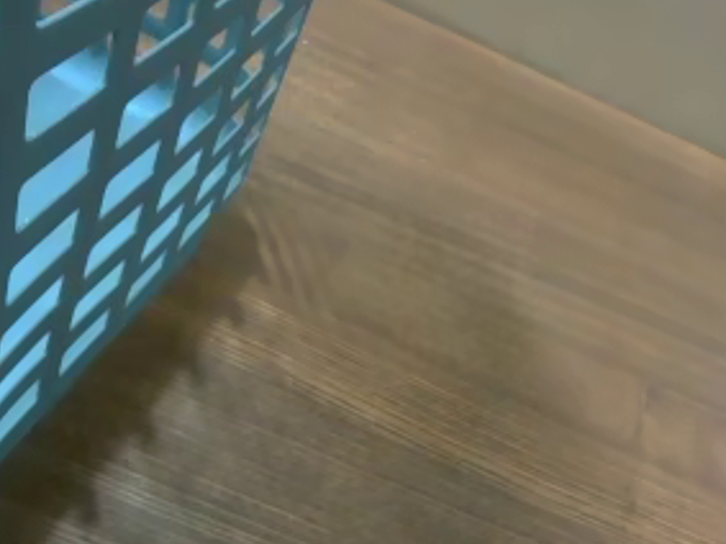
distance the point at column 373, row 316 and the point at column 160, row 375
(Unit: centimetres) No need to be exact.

11 cm.

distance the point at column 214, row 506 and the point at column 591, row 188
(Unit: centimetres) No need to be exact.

34 cm.

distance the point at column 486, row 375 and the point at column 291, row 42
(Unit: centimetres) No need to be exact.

17 cm.

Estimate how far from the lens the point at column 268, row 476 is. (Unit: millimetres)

307 mm.

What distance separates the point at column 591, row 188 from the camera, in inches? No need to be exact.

21 in.

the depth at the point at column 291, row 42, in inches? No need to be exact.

12 in.

